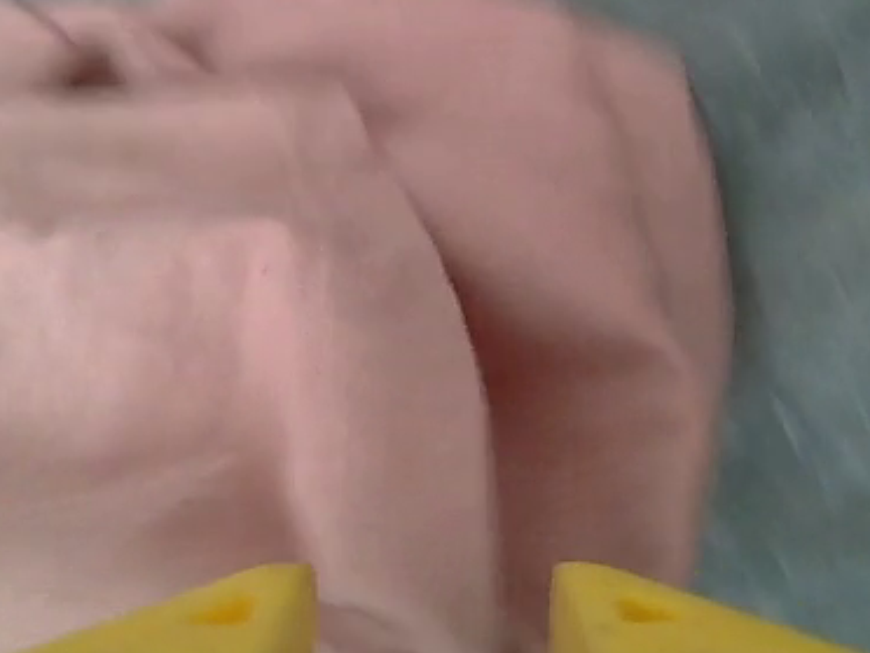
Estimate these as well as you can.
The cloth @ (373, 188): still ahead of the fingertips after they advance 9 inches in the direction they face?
nope
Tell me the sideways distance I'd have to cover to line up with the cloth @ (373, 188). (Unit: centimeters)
Just about 1.6 centimeters to the left.
